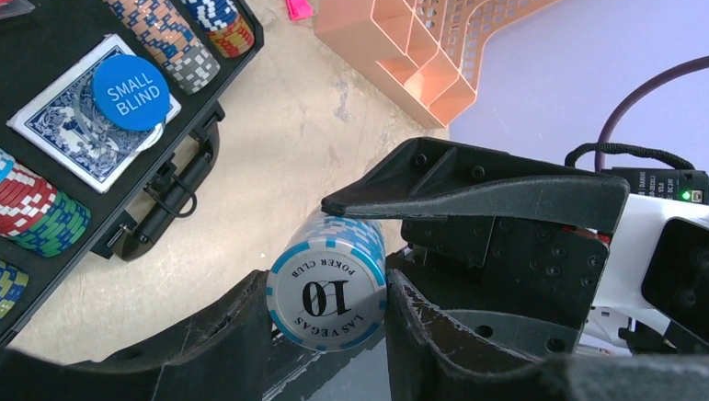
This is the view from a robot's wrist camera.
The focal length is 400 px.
1. Depth reading at the blue SMALL BLIND disc at (131, 92)?
A. 263 millimeters
B. 675 millimeters
C. 422 millimeters
D. 1081 millimeters
A.
2. Camera distance of the blue card deck at (64, 133)?
A. 50 millimeters
B. 145 millimeters
C. 85 millimeters
D. 247 millimeters
D.
3. So how far away from us is the spot at (100, 139) in this picture?
A. 262 millimeters
B. 840 millimeters
C. 469 millimeters
D. 1505 millimeters
A.
4. How far back from the lens is the spot at (601, 83)?
A. 682 millimeters
B. 337 millimeters
A.
